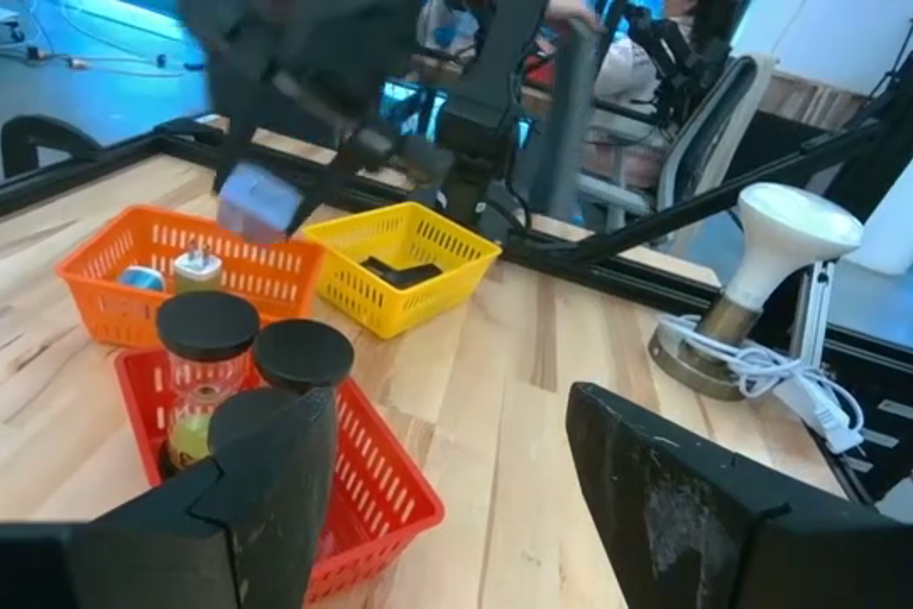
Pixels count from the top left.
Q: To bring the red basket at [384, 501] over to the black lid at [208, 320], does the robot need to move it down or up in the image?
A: up
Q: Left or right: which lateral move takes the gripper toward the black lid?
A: left
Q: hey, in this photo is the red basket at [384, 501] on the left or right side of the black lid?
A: right
